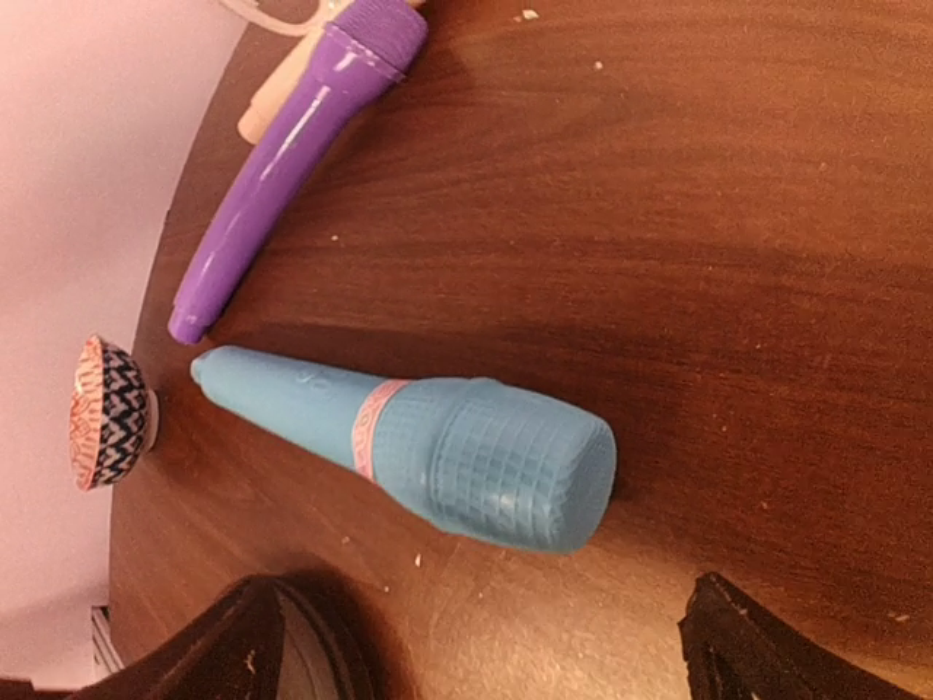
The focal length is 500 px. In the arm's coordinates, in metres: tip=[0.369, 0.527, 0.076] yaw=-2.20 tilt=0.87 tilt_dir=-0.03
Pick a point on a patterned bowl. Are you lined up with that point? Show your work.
Patterned bowl: pixel (114, 411)
Spot straight below the gripper: (586, 567)
Offset right in the picture ≈ -0.285 m
Offset up in the picture ≈ 0.061 m
Picture right, in the arm's axes = (cos(yaw), sin(yaw)) = (cos(-2.20), sin(-2.20)) = (-0.589, -0.808)
Picture up, in the arm's axes = (-sin(yaw), cos(yaw)) = (0.808, -0.589)
Move = offset right · picture right + offset up · picture up = -0.285 · (-0.589, -0.808) + 0.061 · (0.808, -0.589) = (0.217, 0.194) m
New position = tip + move = (0.369, 0.527) + (0.217, 0.194) = (0.586, 0.721) m
Length of the move = √(0.217² + 0.194²) = 0.291 m
Lined up (within 0.02 m)? 0.291 ≥ 0.02, so no
